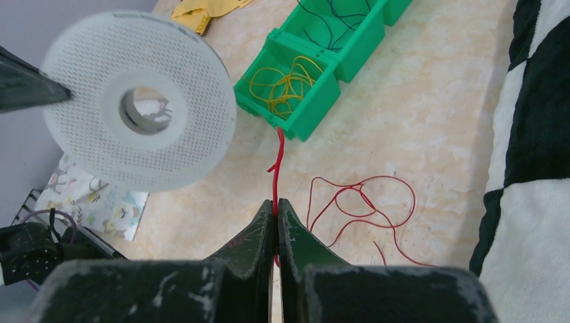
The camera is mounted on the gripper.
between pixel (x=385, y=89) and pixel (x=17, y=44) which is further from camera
pixel (x=17, y=44)
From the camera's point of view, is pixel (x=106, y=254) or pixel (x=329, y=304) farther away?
It would be pixel (x=106, y=254).
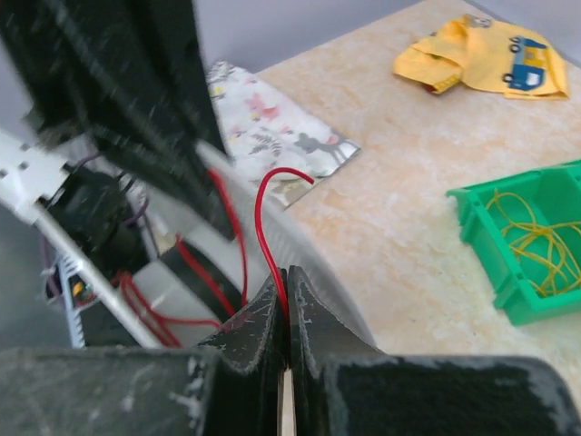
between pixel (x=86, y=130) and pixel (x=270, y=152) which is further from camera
pixel (x=270, y=152)
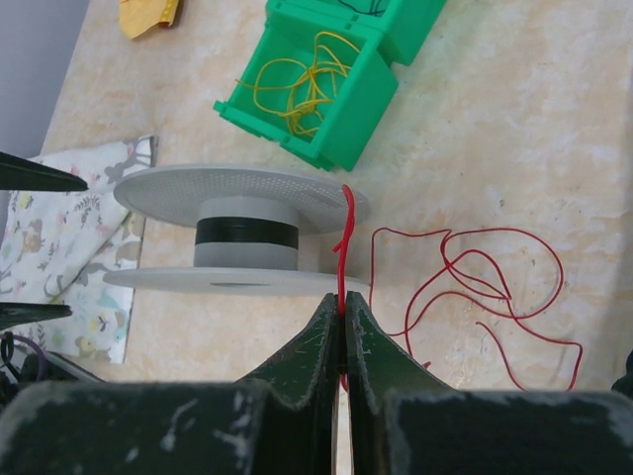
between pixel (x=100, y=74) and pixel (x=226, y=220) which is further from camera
pixel (x=100, y=74)
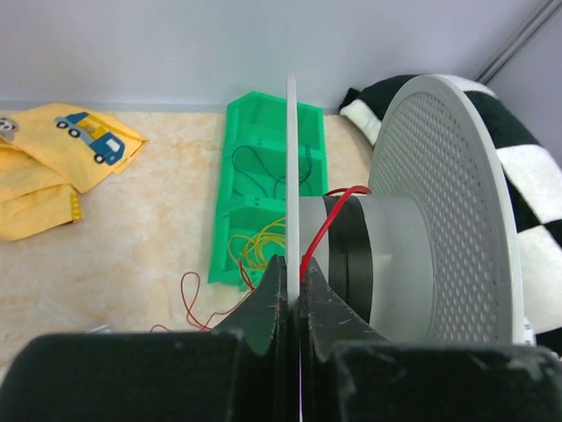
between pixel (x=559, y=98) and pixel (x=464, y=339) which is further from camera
pixel (x=559, y=98)
